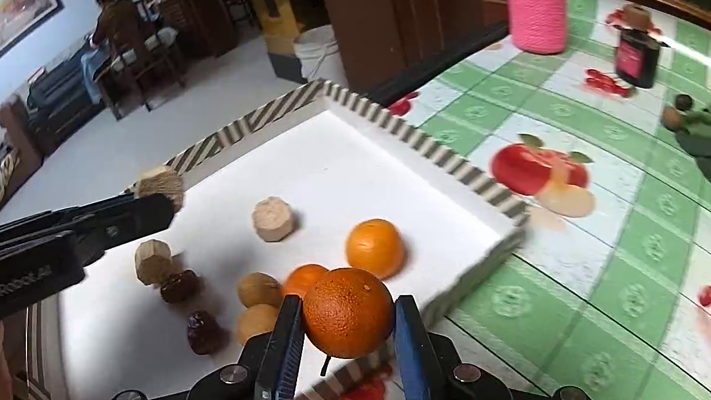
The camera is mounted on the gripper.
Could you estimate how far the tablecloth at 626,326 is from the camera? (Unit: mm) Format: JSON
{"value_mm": 146}
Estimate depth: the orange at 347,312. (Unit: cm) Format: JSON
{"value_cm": 10.6}
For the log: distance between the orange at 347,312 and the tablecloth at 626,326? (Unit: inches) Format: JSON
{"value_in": 6.6}
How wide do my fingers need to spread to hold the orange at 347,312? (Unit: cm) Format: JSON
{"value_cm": 2.9}
